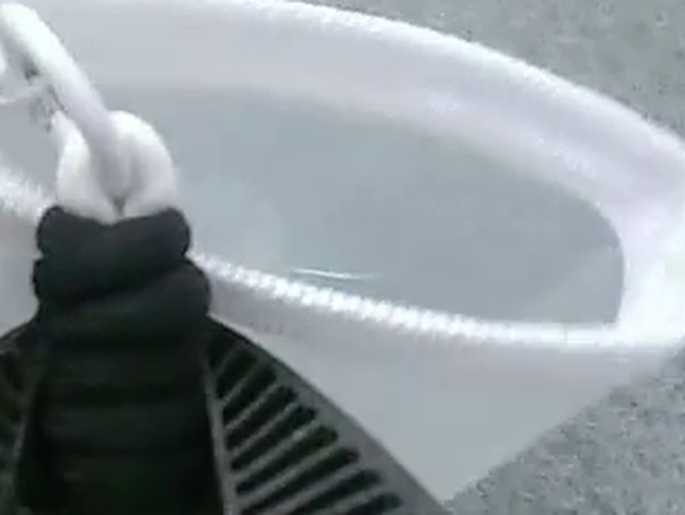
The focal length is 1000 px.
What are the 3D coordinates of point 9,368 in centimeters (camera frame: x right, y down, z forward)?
(-3.7, 1.3, 11.0)

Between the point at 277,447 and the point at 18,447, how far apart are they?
2.6 centimetres

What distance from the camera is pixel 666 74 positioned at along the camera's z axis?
1.448 feet

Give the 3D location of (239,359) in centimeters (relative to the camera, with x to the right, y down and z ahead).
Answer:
(-1.2, 1.2, 11.9)

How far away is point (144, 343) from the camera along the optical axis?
114mm

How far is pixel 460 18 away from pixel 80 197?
1.115 ft

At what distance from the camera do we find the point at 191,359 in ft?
0.38

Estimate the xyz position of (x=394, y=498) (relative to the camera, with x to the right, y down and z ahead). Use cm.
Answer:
(0.5, 2.2, 9.8)

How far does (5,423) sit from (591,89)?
364mm

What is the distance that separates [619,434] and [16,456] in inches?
11.05

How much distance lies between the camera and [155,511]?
11.5 cm

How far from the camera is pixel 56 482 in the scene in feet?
0.37

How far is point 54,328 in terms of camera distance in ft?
0.37

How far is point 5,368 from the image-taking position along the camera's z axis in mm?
110

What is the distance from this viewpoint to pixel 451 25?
431mm

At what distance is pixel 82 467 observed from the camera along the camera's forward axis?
0.11 metres
